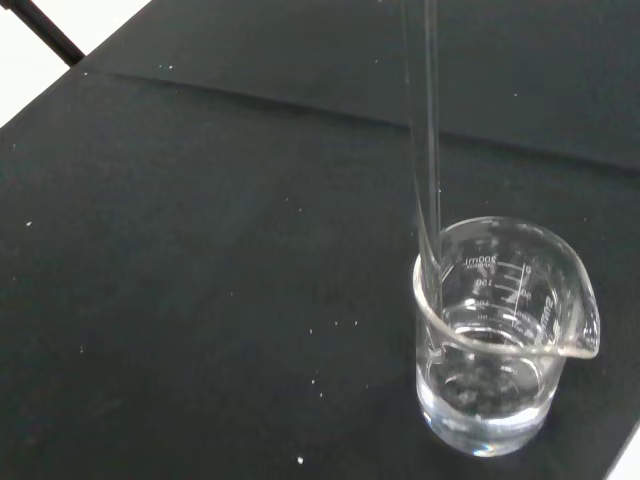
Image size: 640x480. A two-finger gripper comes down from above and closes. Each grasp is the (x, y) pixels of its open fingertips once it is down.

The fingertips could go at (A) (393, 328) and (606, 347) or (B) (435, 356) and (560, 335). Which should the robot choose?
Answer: A

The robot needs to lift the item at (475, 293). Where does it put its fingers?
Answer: [[394, 298], [613, 341]]

